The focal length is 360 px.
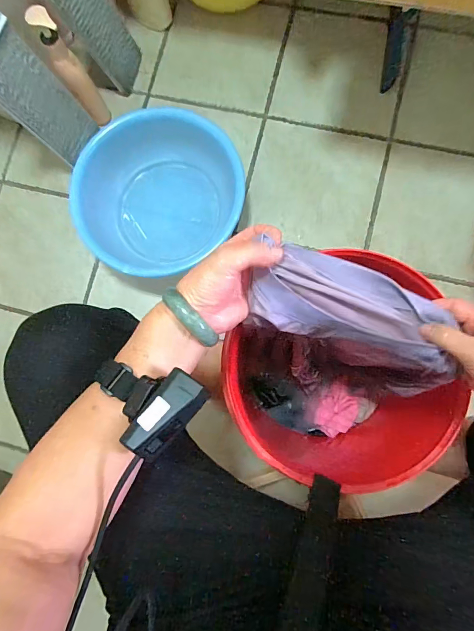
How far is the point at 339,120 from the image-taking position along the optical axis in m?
0.877

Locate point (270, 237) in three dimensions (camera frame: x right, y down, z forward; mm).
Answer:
(32, -74, 340)

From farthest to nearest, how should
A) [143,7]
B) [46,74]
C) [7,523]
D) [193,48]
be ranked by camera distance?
[193,48] → [143,7] → [46,74] → [7,523]

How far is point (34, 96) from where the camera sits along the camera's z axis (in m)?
0.725

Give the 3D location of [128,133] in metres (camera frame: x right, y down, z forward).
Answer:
(-0.232, -0.387, 0.768)

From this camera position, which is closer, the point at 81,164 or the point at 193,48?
the point at 81,164

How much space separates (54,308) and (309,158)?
2.331ft

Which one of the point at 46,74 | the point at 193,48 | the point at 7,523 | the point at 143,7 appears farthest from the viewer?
the point at 193,48

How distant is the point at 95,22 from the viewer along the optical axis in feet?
2.589

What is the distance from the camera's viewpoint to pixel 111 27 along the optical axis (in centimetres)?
82.7

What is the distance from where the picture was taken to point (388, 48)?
0.856 m

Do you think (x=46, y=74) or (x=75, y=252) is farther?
(x=75, y=252)

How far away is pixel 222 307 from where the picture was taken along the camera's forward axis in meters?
0.337

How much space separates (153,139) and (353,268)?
0.642m

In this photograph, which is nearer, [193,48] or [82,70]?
[82,70]

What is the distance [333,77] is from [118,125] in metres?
0.530

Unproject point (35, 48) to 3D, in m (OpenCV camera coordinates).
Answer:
(-0.388, -0.513, 0.695)

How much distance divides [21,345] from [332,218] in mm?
698

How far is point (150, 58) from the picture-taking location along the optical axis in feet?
3.042

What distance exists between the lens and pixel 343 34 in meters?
0.876

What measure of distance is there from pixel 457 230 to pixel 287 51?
594mm

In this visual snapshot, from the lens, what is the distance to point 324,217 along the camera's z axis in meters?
0.838

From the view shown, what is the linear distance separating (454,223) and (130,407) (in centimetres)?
80.2
